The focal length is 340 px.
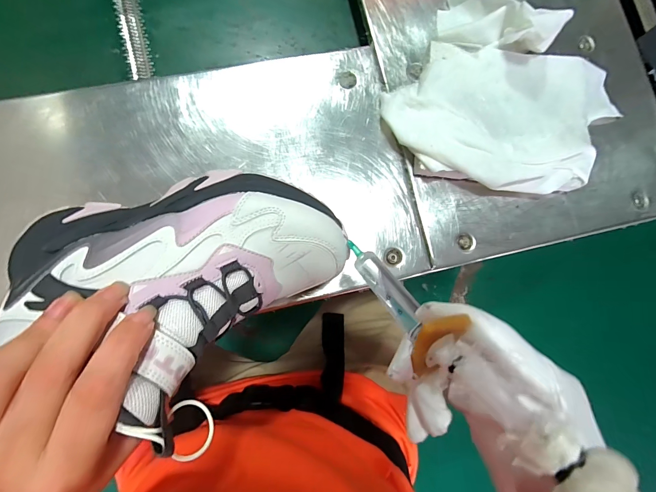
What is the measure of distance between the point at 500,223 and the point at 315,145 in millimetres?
196

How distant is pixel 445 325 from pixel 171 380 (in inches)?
5.86

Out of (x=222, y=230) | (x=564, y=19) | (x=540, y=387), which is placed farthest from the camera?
(x=564, y=19)

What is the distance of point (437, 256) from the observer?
1.037 ft

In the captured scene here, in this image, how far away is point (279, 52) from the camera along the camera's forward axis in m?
0.366

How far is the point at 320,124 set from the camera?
0.321 meters

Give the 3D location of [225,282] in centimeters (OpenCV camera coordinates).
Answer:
(-6.5, 2.3, 21.4)

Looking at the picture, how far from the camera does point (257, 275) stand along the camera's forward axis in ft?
0.744

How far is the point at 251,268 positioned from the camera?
0.223 m

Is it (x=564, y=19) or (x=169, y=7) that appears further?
(x=169, y=7)

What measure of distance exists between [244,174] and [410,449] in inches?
15.80

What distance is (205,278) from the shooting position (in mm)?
208

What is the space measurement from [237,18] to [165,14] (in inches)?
2.93

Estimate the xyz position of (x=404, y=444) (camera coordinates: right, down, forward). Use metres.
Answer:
(0.096, 0.246, 0.422)

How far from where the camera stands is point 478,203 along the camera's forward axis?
325 millimetres

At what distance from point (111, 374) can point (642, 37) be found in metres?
1.636

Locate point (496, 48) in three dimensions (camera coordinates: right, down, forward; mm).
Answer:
(166, -194, 324)

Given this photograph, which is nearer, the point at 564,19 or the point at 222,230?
the point at 222,230

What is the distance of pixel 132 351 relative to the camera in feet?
0.541

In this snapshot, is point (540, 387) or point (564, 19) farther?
point (564, 19)

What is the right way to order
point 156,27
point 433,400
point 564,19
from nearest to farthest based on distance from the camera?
point 433,400, point 564,19, point 156,27

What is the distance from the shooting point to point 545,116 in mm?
316
